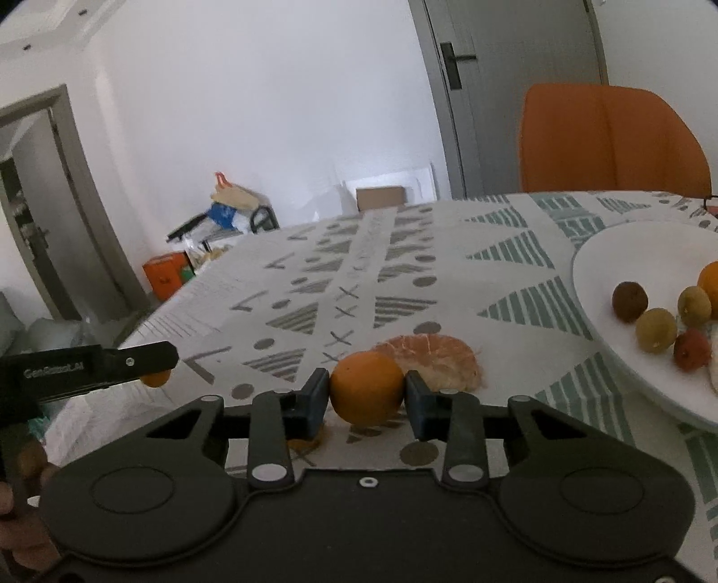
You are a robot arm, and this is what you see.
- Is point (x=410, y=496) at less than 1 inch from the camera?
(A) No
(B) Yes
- (A) No
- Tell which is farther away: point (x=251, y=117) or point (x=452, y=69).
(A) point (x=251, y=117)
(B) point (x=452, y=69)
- (A) point (x=251, y=117)
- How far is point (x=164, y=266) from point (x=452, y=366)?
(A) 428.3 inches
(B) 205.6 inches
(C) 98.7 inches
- (C) 98.7 inches
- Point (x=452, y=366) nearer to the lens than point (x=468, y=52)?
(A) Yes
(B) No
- (A) Yes
